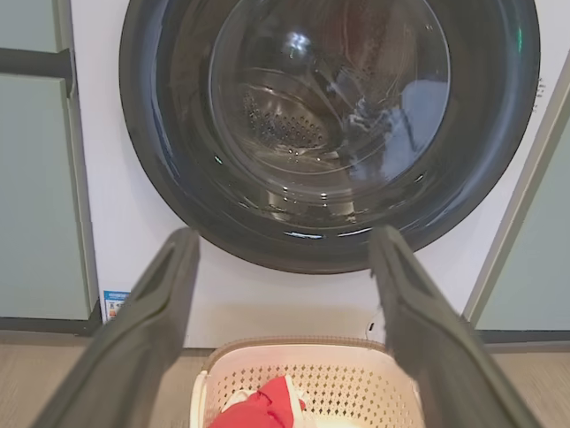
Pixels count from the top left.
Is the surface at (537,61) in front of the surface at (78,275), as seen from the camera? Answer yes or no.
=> Yes.
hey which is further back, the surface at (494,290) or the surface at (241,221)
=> The surface at (494,290).
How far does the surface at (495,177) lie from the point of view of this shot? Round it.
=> 56 centimeters.
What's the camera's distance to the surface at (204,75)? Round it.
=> 51 centimeters.
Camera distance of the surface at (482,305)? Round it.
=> 77 centimeters.
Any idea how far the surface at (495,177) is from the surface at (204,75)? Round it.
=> 39 centimeters.
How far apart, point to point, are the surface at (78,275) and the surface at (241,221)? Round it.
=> 28 centimeters.
